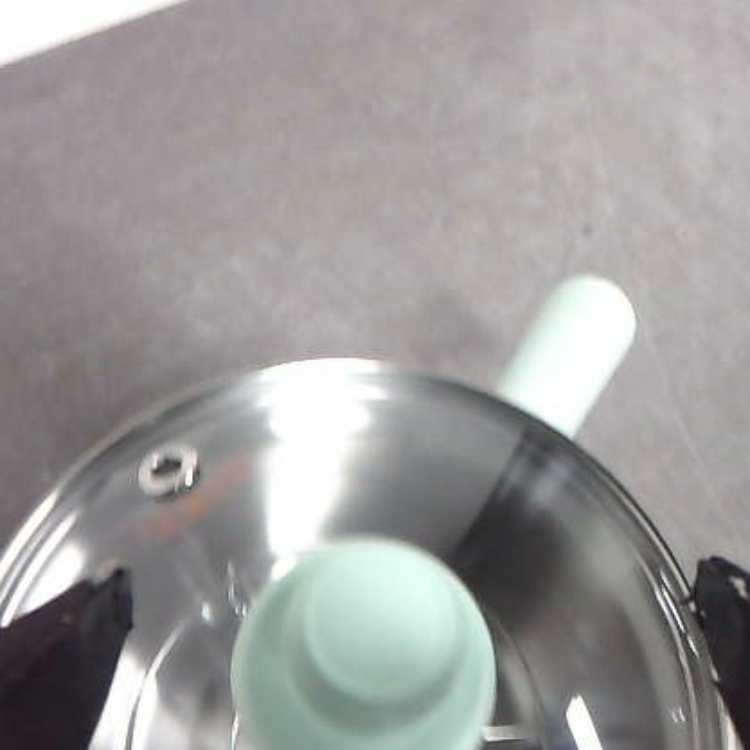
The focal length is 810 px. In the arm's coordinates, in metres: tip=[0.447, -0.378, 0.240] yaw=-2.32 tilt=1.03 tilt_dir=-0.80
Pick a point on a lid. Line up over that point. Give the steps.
Lid: pixel (349, 589)
Going straight down, the gripper lands at: (409, 641)
Error right in the picture ~ -0.010 m
Error up in the picture ~ 0.008 m
Picture right, in the arm's axes = (cos(yaw), sin(yaw)) = (cos(-2.32), sin(-2.32)) = (-0.681, -0.732)
Picture up, in the arm's axes = (-sin(yaw), cos(yaw)) = (0.732, -0.681)
Move = error right * picture right + error up * picture up = -0.010 * (-0.681, -0.732) + 0.008 * (0.732, -0.681) = (0.013, 0.002) m
Goal = tip + move = (0.447, -0.378) + (0.013, 0.002) = (0.460, -0.376) m
Distance to move = sqrt(0.013**2 + 0.002**2) = 0.013 m
Lined up before the move (within 0.02 m)? 0.013 < 0.02, so yes
